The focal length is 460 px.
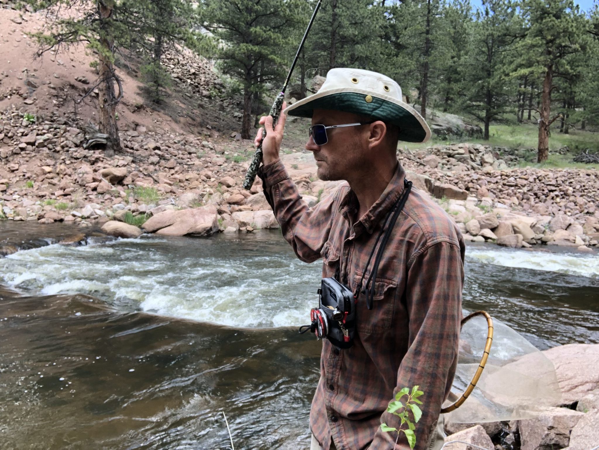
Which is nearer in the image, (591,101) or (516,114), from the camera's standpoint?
(591,101)

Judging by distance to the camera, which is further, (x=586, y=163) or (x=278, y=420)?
(x=586, y=163)

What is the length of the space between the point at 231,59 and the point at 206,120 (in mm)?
3421

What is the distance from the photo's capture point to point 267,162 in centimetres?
206

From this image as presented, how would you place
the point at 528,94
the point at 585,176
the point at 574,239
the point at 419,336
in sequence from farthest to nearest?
the point at 528,94 > the point at 585,176 > the point at 574,239 > the point at 419,336

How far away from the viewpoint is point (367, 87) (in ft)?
4.91

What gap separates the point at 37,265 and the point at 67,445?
5611 mm

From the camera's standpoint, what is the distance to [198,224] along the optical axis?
1181 cm

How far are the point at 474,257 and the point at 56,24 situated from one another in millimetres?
13977

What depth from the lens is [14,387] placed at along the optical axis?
4.16 m

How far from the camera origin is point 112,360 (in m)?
4.78

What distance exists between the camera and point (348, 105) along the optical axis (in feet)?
4.93

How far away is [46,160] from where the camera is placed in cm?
1423

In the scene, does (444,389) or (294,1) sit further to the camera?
(294,1)

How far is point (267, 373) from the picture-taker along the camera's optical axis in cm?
473

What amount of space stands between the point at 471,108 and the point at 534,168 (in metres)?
10.1

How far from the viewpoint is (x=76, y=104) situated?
665 inches

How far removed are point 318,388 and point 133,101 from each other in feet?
67.4

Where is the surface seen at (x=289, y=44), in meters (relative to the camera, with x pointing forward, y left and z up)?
(19.62, 0.42, 7.72)

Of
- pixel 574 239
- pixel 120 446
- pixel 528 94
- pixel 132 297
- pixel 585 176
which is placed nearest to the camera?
pixel 120 446

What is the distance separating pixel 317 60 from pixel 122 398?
2732 cm

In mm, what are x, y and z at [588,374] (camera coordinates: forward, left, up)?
(4199, -2641, -1368)

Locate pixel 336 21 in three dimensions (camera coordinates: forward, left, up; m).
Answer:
(25.47, -2.05, 11.28)
